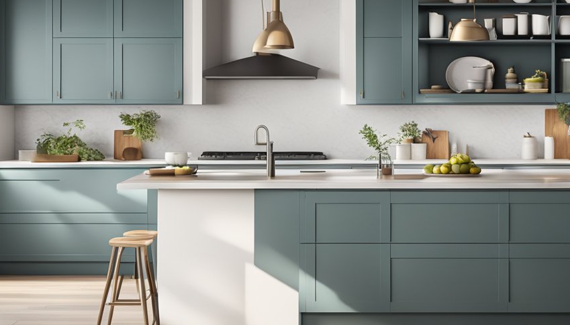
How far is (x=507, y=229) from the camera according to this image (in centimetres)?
433

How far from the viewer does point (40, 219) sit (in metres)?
6.06

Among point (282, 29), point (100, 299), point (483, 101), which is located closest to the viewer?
point (282, 29)

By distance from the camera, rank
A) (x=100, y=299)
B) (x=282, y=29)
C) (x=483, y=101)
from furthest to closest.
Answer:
(x=483, y=101) > (x=100, y=299) > (x=282, y=29)

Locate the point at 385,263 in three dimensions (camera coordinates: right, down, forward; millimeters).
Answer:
(585, 588, 4347)

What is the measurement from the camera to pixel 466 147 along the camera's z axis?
6622 millimetres

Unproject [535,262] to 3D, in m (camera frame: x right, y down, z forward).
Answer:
(1.45, 0.58, 4.34)

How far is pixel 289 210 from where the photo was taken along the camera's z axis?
171 inches

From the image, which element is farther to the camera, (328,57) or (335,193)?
(328,57)

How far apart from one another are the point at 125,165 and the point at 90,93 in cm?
76

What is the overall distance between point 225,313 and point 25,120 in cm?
325

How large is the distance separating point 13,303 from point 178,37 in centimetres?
249

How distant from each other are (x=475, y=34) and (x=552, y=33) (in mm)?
2206

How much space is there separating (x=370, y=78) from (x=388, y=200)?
6.89 ft

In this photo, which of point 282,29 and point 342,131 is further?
point 342,131

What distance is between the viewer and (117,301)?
14.5 feet

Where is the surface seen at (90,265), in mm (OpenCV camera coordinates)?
(-1586, 838, 6079)

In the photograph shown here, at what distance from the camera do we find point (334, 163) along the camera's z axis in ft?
19.9

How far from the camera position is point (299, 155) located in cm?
630

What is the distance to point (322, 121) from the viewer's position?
6661mm

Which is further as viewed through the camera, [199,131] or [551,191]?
[199,131]

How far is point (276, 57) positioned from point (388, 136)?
1.23m

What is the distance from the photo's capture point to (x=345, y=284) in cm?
436
